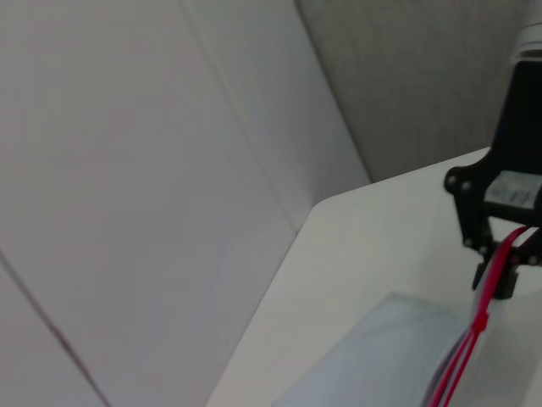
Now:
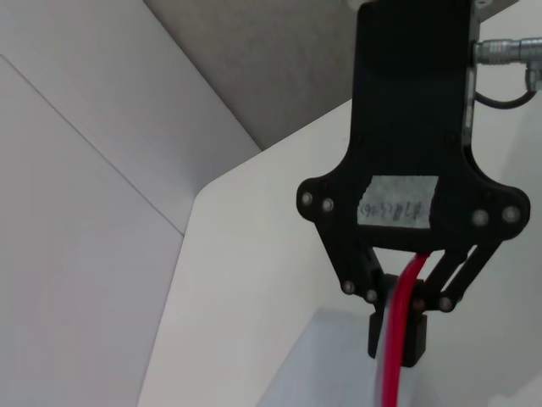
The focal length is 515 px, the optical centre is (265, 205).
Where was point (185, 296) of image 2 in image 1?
[293, 275]
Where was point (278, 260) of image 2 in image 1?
[381, 259]
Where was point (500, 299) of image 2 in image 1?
out of view
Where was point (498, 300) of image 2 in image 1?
out of view
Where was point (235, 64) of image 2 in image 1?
[368, 107]
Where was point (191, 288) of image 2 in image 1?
[299, 271]
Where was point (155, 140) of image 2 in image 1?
[291, 151]
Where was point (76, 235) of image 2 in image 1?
[224, 204]
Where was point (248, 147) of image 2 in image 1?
[361, 181]
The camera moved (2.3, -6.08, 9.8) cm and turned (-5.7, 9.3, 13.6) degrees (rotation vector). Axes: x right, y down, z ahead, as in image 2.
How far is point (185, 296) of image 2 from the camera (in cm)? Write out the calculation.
Match in image 1: (293, 275)
Lens distortion: small
With the camera's turn undone = (293, 275) rotated by (5.7, -9.3, -13.6) degrees = (220, 225)
Shift in y = 225 - 296 = -71 px
Pixels from centre = 225 - 205 = 20 px
Depth = (focal length * move down - pixels from centre * move ahead) / shift = (515 * (-6.08) - 20 * 9.8) / (-71) = (-3131.2 - 196) / (-71) = -3327.2 / (-71) = 46.9 cm
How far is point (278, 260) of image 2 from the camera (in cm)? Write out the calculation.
Match in image 1: (381, 259)
Lens distortion: small
With the camera's turn undone = (381, 259) rotated by (5.7, -9.3, -13.6) degrees = (299, 189)
Shift in y = 189 - 260 = -71 px
Pixels from centre = 189 - 205 = -16 px
Depth = (focal length * move down - pixels from centre * move ahead) / shift = (515 * (-6.08) - (-16) * 9.8) / (-71) = (-3131.2 - (-156.8)) / (-71) = -2974.4 / (-71) = 41.9 cm
